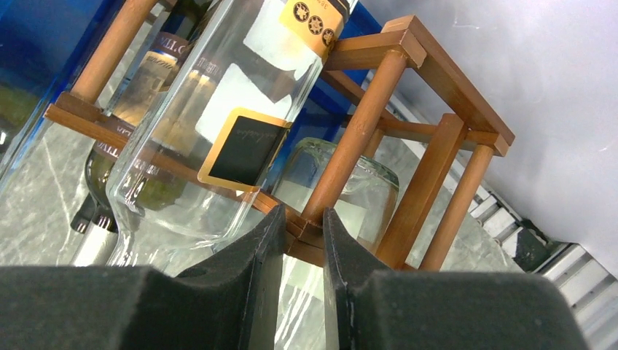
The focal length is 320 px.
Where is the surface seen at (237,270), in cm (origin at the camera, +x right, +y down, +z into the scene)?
(-1.8, 2.3, 7.4)

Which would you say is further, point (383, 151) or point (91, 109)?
point (383, 151)

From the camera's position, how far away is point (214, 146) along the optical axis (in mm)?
159

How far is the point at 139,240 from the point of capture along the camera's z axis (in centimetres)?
16.1

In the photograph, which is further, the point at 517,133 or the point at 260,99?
the point at 517,133

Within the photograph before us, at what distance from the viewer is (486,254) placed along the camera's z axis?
0.351m

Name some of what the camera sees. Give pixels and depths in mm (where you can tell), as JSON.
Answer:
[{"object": "wine rack", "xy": [430, 70], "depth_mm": 171}, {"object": "clear labelled bottle", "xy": [219, 110]}]

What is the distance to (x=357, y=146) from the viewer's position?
16.0cm

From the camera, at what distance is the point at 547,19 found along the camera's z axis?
0.195 m

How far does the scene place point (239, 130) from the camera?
6.38 inches

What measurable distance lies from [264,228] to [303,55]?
0.335ft

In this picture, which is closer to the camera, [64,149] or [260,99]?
[260,99]

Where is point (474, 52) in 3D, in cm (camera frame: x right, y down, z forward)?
(13.4, -10.1, 26.3)

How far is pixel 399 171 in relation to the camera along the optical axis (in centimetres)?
37.8

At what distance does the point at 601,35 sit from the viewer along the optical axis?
6.95 inches

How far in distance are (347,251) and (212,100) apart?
0.107 metres

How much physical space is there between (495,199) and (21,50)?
44.8cm

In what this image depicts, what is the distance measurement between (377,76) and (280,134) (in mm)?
60
